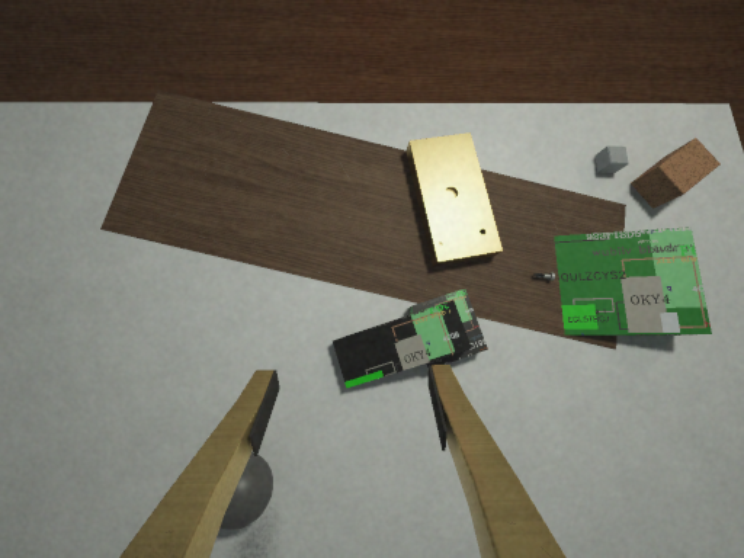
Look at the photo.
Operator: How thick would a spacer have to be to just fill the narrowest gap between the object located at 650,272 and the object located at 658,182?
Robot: roughly 1.7 in
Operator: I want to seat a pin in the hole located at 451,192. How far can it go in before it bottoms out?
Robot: roughly 0.3 in
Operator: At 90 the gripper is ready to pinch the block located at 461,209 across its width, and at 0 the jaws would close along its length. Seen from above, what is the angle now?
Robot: roughly 81 deg
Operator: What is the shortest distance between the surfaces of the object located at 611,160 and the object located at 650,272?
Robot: roughly 3.7 in
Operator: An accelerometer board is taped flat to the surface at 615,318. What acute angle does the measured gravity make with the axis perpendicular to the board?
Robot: roughly 17 deg
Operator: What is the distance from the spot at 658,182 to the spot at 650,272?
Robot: roughly 4.9 in
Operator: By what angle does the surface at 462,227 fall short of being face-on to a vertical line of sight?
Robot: roughly 0 deg
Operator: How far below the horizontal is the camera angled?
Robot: roughly 78 deg
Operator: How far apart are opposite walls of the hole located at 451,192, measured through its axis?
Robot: roughly 0.7 in
